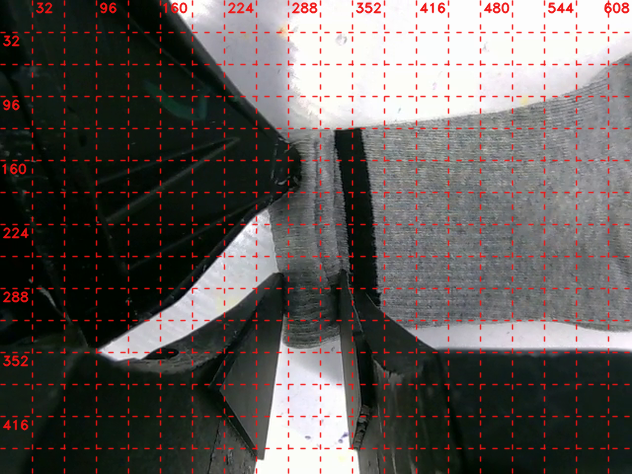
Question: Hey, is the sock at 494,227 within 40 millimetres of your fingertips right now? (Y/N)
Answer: N

